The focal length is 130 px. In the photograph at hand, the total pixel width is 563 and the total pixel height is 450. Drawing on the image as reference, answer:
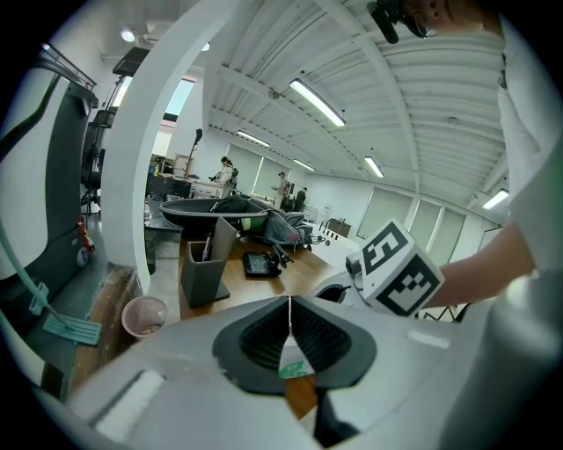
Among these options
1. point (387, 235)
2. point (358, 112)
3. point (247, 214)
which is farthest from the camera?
point (358, 112)

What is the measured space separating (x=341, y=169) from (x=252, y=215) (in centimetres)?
504.9

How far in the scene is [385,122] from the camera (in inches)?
62.11

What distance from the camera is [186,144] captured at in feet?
11.558

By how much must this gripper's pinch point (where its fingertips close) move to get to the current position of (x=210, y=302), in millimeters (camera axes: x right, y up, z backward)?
(-157, -98, -117)

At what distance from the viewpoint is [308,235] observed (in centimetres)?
74.8

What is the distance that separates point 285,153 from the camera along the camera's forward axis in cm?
466.2

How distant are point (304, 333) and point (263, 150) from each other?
5.561 m

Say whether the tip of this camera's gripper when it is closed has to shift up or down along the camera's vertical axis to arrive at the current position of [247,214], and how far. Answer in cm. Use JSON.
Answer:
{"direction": "up", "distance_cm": 10.0}

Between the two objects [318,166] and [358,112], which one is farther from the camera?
[318,166]

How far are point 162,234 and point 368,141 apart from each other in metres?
4.217

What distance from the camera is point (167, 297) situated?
78.2 centimetres

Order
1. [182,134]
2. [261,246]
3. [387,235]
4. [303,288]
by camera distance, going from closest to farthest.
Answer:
[387,235] < [303,288] < [261,246] < [182,134]

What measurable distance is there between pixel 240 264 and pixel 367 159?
3.468 metres

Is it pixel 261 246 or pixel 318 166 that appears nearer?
pixel 261 246

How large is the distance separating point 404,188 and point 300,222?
15.716 feet

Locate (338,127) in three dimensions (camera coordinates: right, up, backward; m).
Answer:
(1.151, 2.167, -2.335)

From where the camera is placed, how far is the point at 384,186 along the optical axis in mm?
3724

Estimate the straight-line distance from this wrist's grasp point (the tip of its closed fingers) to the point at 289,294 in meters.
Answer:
0.262

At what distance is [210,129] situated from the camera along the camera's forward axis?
383.7 cm

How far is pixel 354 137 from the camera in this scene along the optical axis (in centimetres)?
245.8

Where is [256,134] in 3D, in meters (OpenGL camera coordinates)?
(-0.934, 3.104, -3.858)

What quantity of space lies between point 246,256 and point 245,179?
4972mm

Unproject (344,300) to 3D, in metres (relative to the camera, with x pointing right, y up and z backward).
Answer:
(0.076, -0.093, -0.149)

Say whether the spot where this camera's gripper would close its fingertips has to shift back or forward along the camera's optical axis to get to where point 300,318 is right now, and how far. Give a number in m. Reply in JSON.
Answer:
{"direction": "back", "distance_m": 0.021}

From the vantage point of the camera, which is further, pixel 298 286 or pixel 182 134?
pixel 182 134

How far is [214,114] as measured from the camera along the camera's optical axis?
2.986 m
